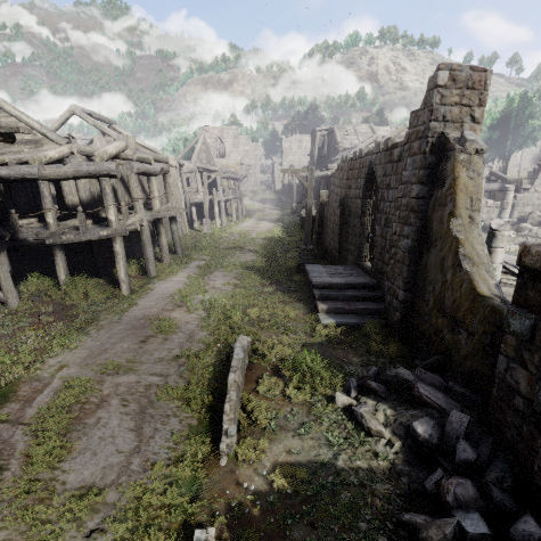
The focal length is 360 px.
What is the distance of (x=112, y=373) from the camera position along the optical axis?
840 centimetres

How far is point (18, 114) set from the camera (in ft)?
49.7

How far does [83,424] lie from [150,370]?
2026 millimetres

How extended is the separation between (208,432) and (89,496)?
2.34 metres

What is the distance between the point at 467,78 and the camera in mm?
9175

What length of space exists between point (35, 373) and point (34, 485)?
373cm

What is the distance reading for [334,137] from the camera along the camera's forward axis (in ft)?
158

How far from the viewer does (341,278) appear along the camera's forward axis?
46.2ft

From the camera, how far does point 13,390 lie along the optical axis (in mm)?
7771

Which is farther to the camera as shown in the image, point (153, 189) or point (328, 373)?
point (153, 189)

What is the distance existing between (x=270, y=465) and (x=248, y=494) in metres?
0.70

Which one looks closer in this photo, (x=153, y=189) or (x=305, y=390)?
(x=305, y=390)

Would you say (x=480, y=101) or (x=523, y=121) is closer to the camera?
(x=480, y=101)

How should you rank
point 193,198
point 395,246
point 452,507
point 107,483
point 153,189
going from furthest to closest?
point 193,198 > point 153,189 > point 395,246 > point 107,483 > point 452,507

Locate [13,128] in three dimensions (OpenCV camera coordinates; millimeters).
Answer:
(-6124, -3343, 8740)

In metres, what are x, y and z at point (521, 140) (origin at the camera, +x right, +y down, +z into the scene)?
(22.10, -11.29, 34.35)

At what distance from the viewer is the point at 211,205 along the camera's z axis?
40043 millimetres

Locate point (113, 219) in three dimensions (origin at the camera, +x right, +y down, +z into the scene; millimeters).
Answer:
(-5905, -1870, 13634)

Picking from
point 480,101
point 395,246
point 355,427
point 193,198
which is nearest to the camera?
point 355,427

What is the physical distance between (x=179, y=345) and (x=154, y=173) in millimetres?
10935

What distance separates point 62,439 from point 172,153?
5912cm

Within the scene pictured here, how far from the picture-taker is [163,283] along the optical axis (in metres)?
14.9

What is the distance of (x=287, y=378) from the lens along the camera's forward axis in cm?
865
